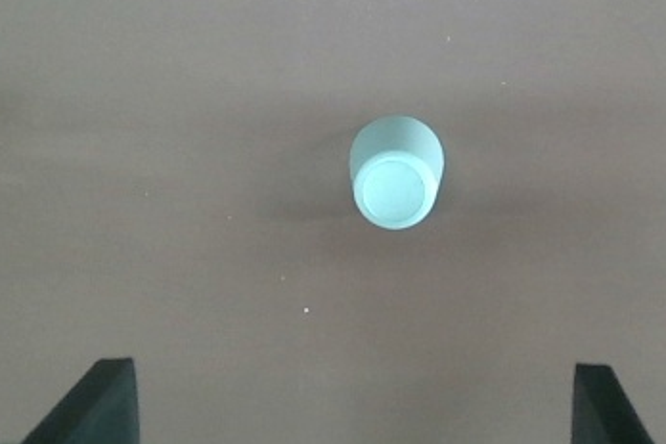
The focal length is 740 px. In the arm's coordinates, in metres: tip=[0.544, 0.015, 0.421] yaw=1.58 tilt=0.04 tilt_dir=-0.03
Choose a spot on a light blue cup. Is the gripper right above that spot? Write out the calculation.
Light blue cup: pixel (397, 157)
Where the gripper would land: (394, 106)
Gap right in the picture ≈ 0.003 m
Gap up in the picture ≈ -0.022 m
Picture right, in the arm's axes = (cos(yaw), sin(yaw)) = (cos(1.58), sin(1.58)) = (-0.009, 1.000)
Picture up, in the arm's axes = (-sin(yaw), cos(yaw)) = (-1.000, -0.009)
Move = gap right · picture right + gap up · picture up = 0.003 · (-0.009, 1.000) + (-0.022) · (-1.000, -0.009) = (0.022, 0.003) m
Target = tip + move = (0.544, 0.015) + (0.022, 0.003) = (0.566, 0.018) m
Length of the move = √(0.022² + 0.003²) = 0.022 m
Lined up (within 0.02 m)? 0.022 ≥ 0.02, so no
